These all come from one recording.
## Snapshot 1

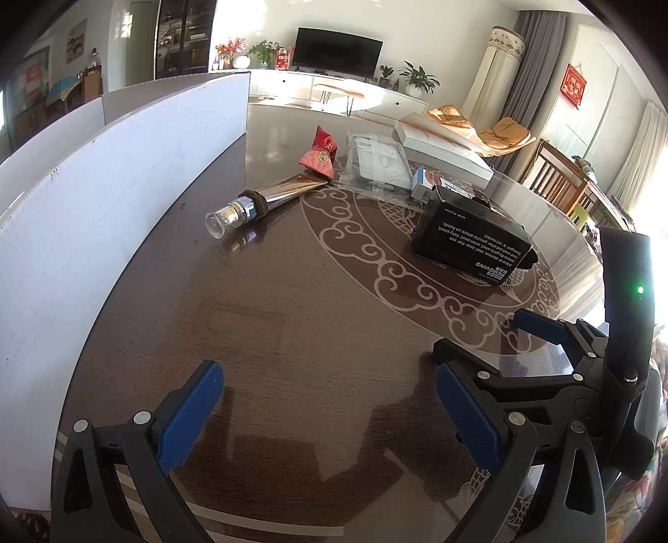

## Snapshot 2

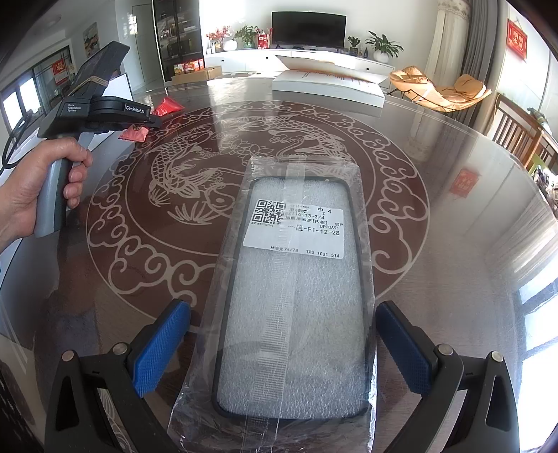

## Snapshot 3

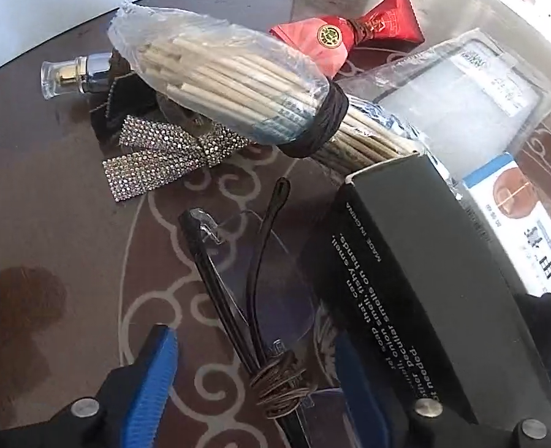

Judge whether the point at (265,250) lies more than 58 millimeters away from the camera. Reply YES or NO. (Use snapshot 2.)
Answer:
YES
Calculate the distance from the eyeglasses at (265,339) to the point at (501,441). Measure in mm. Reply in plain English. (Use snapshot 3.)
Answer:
Between the eyeglasses at (265,339) and the point at (501,441), the distance is 93 millimeters.
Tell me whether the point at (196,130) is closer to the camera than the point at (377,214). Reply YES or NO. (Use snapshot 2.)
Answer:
NO
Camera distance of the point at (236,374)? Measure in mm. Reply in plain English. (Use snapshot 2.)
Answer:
The point at (236,374) appears at a camera distance of 91 millimeters.
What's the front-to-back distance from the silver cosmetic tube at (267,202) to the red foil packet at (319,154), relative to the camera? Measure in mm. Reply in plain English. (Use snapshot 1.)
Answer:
The depth of the red foil packet at (319,154) minus the depth of the silver cosmetic tube at (267,202) comes out to 56 millimeters.
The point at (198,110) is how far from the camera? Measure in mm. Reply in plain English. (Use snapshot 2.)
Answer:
From where the picture was taken, the point at (198,110) is about 307 millimeters away.
